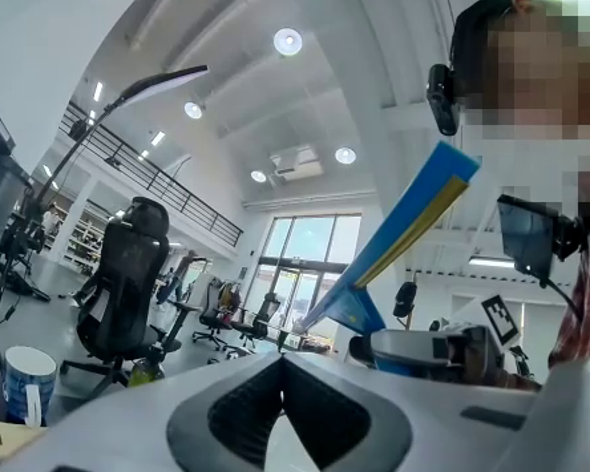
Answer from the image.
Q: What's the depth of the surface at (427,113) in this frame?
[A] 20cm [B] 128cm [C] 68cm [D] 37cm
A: [B] 128cm
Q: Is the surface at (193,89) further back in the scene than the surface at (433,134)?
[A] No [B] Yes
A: [B] Yes
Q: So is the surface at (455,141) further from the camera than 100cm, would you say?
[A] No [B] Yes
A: [B] Yes
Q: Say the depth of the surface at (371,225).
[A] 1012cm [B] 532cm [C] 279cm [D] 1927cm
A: [B] 532cm
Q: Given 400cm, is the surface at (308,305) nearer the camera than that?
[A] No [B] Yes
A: [A] No
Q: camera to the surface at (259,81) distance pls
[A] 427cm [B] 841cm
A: [A] 427cm
